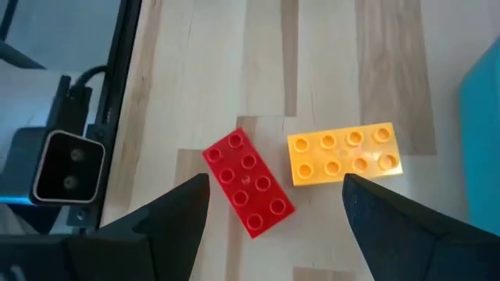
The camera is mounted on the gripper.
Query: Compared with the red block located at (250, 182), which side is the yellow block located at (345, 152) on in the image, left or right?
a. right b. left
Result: a
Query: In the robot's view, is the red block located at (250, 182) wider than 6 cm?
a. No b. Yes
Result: a
